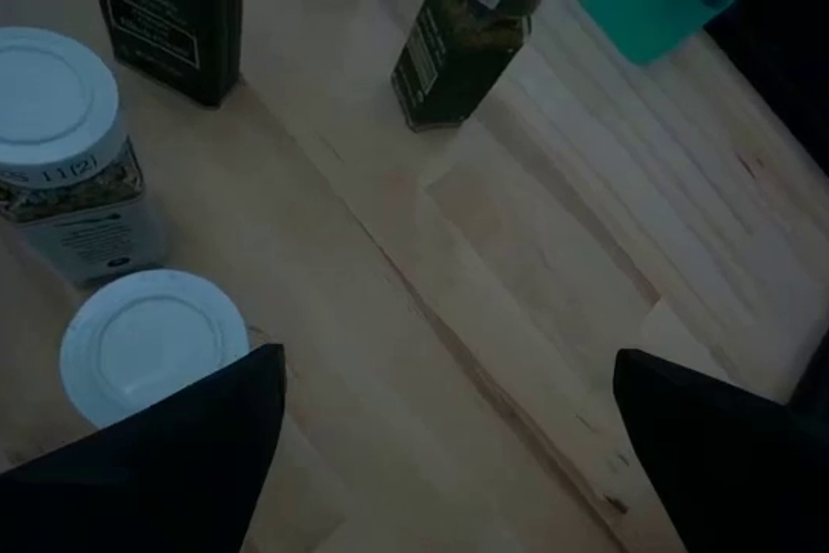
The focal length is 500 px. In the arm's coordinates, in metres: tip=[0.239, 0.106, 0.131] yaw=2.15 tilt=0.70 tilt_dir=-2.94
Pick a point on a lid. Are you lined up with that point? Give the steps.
Lid: pixel (157, 331)
Spot straight below the gripper: (344, 396)
Error right in the picture ≈ -0.068 m
Error up in the picture ≈ 0.011 m
Picture right, in the arm's axes = (cos(yaw), sin(yaw)) = (cos(2.15), sin(2.15)) = (-0.547, 0.837)
Picture up, in the arm's axes = (-sin(yaw), cos(yaw)) = (-0.837, -0.547)
Move = error right * picture right + error up * picture up = -0.068 * (-0.547, 0.837) + 0.011 * (-0.837, -0.547) = (0.028, -0.063) m
New position = tip + move = (0.239, 0.106) + (0.028, -0.063) = (0.267, 0.043) m
Distance to move = sqrt(0.028^2 + (-0.063)^2) = 0.069 m
Lined up (within 0.02 m)? 0.069 >= 0.02, so no
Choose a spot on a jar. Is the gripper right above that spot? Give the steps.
Jar: pixel (20, 89)
Spot straight below the gripper: (344, 396)
Error right in the picture ≈ -0.111 m
Error up in the picture ≈ 0.075 m
Picture right, in the arm's axes = (cos(yaw), sin(yaw)) = (cos(2.15), sin(2.15)) = (-0.547, 0.837)
Picture up, in the arm's axes = (-sin(yaw), cos(yaw)) = (-0.837, -0.547)
Move = error right * picture right + error up * picture up = -0.111 * (-0.547, 0.837) + 0.075 * (-0.837, -0.547) = (-0.002, -0.134) m
New position = tip + move = (0.239, 0.106) + (-0.002, -0.134) = (0.237, -0.028) m
Distance to move = sqrt((-0.002)^2 + (-0.134)^2) = 0.134 m
Lined up (within 0.02 m)? 0.134 >= 0.02, so no
